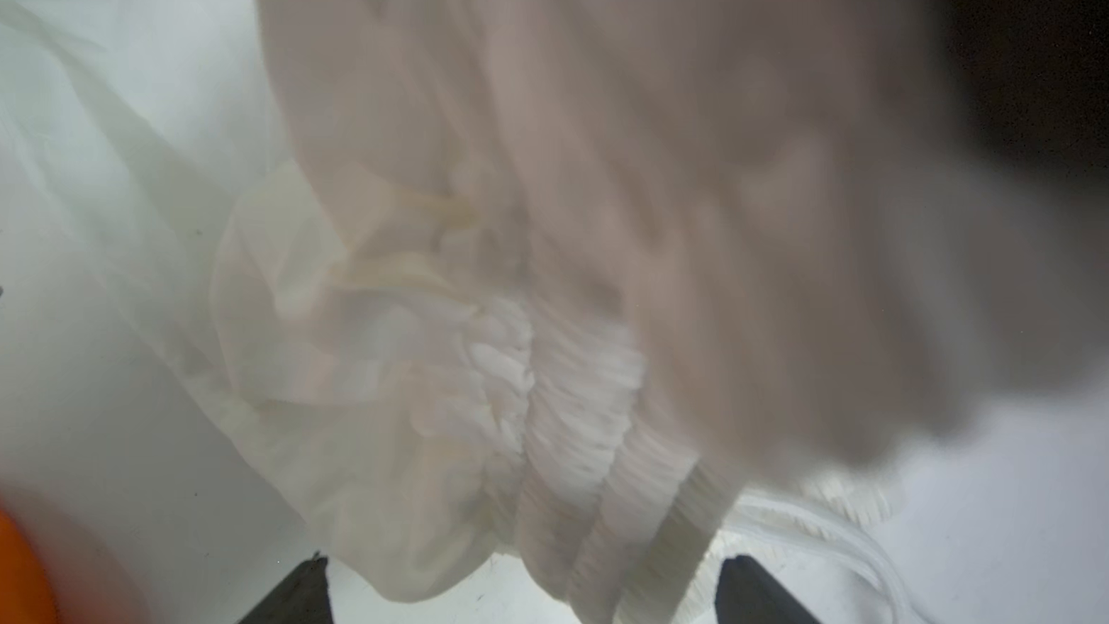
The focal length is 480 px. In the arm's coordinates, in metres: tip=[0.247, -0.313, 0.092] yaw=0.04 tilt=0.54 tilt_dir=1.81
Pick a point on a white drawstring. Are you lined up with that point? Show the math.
White drawstring: pixel (851, 546)
Going straight down, the gripper lands at: (559, 465)
Error right in the picture ≈ 0.101 m
Error up in the picture ≈ -0.024 m
Picture right, in the arm's axes = (cos(yaw), sin(yaw)) = (cos(0.04), sin(0.04)) = (0.999, 0.040)
Picture up, in the arm's axes = (-sin(yaw), cos(yaw)) = (-0.040, 0.999)
Move = error right * picture right + error up * picture up = 0.101 * (0.999, 0.040) + (-0.024) * (-0.040, 0.999) = (0.102, -0.020) m
Target = tip + move = (0.247, -0.313) + (0.102, -0.020) = (0.349, -0.333) m
Length of the move = sqrt(0.102^2 + (-0.020)^2) = 0.104 m
Lined up (within 0.02 m)? 0.104 >= 0.02, so no
